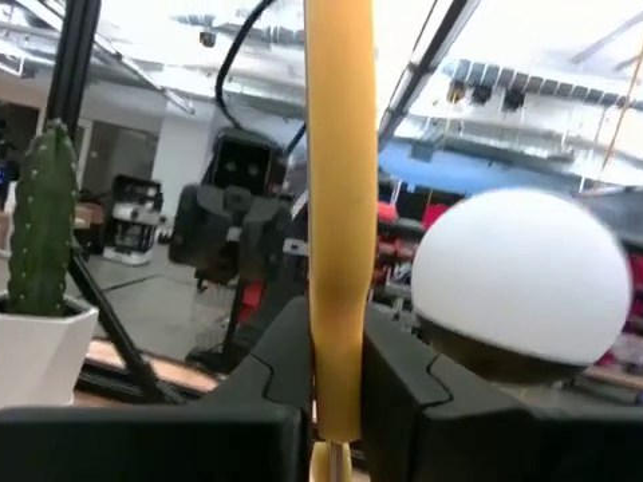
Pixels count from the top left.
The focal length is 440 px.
How far is the spot at (456,135) from where the picture was taken, in feet? Number only.
14.6
Estimate how far from the lens the spot at (543,101) is. Use feet. Number only.
13.8
what's the gap in depth from the spot at (604,87) to the spot at (134,125)
Use feet. Number only.
3.0
What depth does the camera see the spot at (552,43) at, in feet? Number only.
11.7
From the camera's point of view, which is nearer: the yellow-handled scissors near (339,201) or the spot at (500,141)?
yellow-handled scissors near (339,201)
Next, the distance between the spot at (604,87) and the yellow-handled scissors near (339,201). Use feet. Number only.
15.2
Depth reading at the spot at (269,109), in feet? Number only.
15.4
